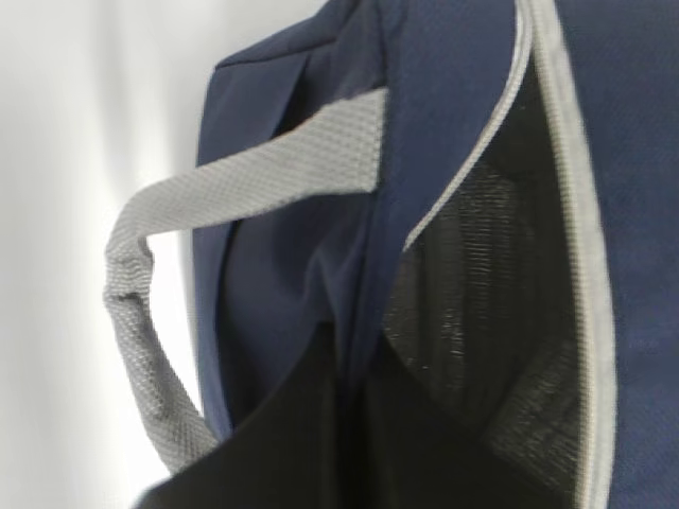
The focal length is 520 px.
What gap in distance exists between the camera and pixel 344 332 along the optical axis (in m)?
0.108

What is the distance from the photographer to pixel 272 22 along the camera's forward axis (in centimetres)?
31.4

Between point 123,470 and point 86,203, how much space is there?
16.0cm

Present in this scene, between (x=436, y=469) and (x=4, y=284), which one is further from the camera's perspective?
(x=4, y=284)

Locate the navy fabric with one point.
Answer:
(445, 97)

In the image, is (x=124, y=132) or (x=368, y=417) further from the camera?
(x=124, y=132)

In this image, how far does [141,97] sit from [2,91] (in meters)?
0.073

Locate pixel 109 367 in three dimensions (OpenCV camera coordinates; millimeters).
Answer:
(-135, 77, 310)

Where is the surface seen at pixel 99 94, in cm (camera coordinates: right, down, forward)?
(-13.7, -8.2, 30.1)

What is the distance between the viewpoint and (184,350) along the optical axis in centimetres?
31.5

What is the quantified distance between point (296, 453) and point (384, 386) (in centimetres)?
2.5

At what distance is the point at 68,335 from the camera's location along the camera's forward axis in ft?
0.999

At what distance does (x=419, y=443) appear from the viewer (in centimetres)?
7.1

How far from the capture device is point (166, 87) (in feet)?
1.008

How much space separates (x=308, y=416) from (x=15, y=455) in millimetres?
305

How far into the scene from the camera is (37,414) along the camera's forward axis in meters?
0.303

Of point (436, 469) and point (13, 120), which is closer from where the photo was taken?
point (436, 469)

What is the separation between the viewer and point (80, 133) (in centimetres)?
30.0
